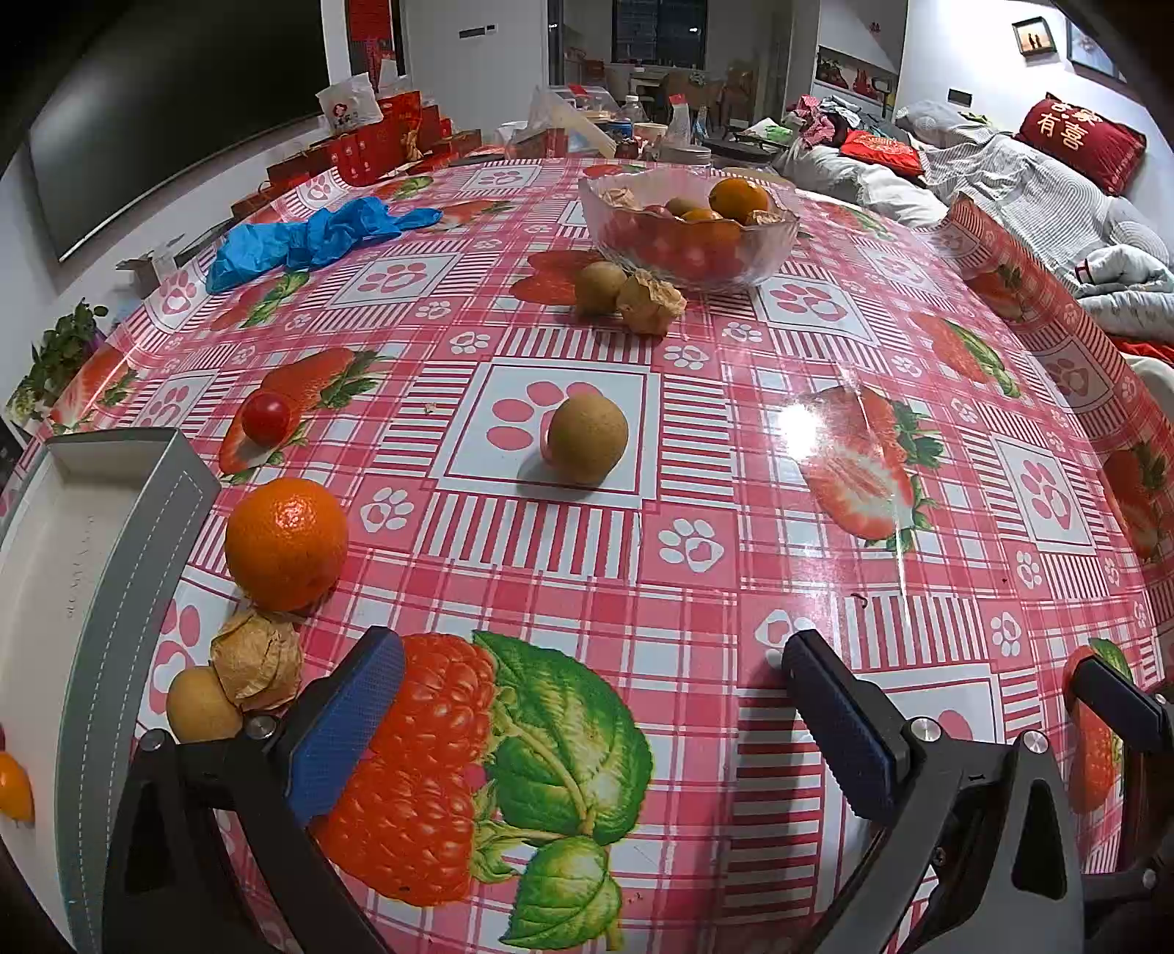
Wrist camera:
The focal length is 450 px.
**Question:** To keep a tool well away from the brown round fruit seen at (588, 439), on which side of the papery husked fruit seen at (257, 661) should it wait, left or right in the image?
**Answer:** left

**Question:** If the aim is to nudge the brown round fruit seen at (588, 439) so it ends up further from the cherry tomato seen at (266, 417), should the gripper contact the brown round fruit seen at (588, 439) on its left or right side from the camera's perspective?
**Answer:** left

**Question:** To centre the papery husked fruit seen at (257, 661), which direction would be counterproductive to pan, left or right?
**Answer:** right

**Question:** If the cherry tomato seen at (266, 417) swapped spots with whatever lies at the centre of the frame, would the centre item head right or left?
**Answer:** left

